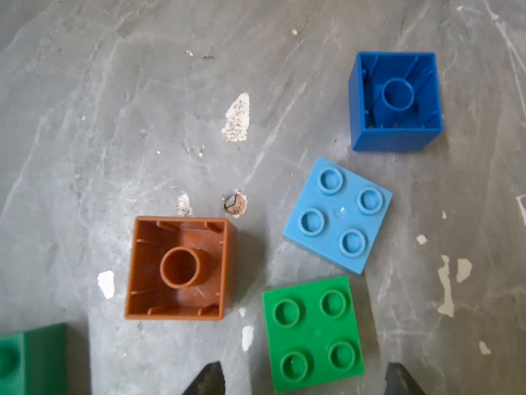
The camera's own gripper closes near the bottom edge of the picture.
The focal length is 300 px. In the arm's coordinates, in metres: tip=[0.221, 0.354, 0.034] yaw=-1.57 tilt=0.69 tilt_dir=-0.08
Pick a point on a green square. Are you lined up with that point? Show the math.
Green square: pixel (310, 320)
Going straight down, the gripper lands at: (299, 374)
Offset right in the image ≈ 0.004 m
Offset up in the image ≈ 0.016 m
Image right, in the arm's axes = (cos(yaw), sin(yaw)) = (cos(-1.57), sin(-1.57)) = (0.001, -1.000)
Image up, in the arm's axes = (-sin(yaw), cos(yaw)) = (1.000, 0.001)
Move = offset right · image right + offset up · image up = 0.004 · (0.001, -1.000) + 0.016 · (1.000, 0.001) = (0.016, -0.004) m
New position = tip + move = (0.221, 0.354) + (0.016, -0.004) = (0.237, 0.350) m
Distance to move = √(0.016² + (-0.004)²) = 0.016 m
Lined up (within 0.02 m)? 0.016 < 0.02, so yes
